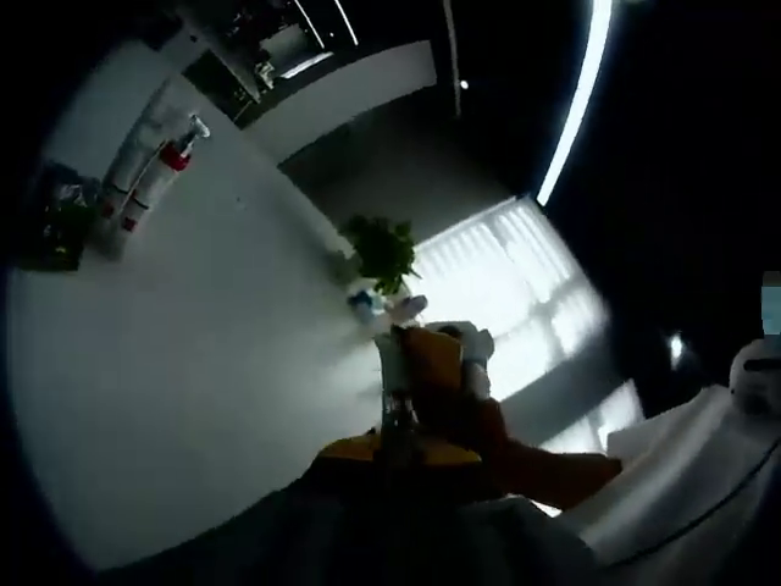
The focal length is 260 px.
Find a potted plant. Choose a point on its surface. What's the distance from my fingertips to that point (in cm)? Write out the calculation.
Where the fingertips would meet: at (396, 418), depth ≈ 12.4 cm
Potted plant: at (383, 244), depth ≈ 107.6 cm
Ahead = object depth − fingertip depth = 107.6 − 12.4 = 95.2 cm
Right of the fingertips ≈ -7.4 cm
Down from the fingertips ≈ -36.9 cm
Total distance = √(ahead² + right² + down²) = √(95.2² + (-7.4)² + (-36.9)²) = 102.4 cm
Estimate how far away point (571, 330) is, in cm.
220.1
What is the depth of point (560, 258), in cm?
231.8
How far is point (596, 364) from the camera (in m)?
2.090
